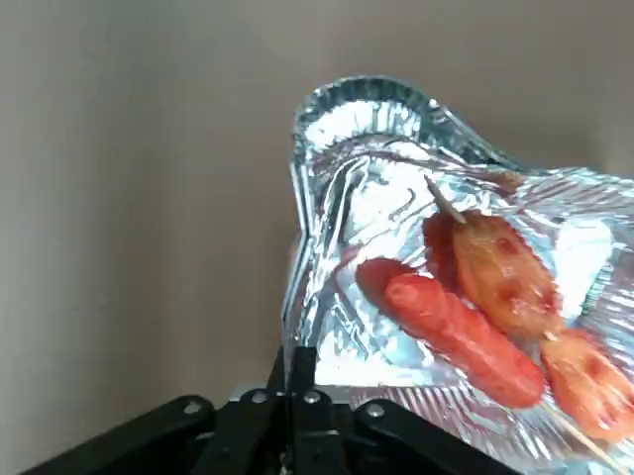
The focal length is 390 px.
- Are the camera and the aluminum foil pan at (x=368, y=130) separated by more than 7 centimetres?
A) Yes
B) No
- A)
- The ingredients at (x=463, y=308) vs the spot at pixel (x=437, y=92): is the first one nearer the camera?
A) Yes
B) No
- A)
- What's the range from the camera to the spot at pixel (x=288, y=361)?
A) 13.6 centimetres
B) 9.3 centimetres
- A)
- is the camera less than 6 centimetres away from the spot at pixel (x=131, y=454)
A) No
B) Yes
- A)
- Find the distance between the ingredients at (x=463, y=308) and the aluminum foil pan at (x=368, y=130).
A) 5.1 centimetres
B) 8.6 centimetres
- B)
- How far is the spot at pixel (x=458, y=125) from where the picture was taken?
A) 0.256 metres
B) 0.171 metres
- B)
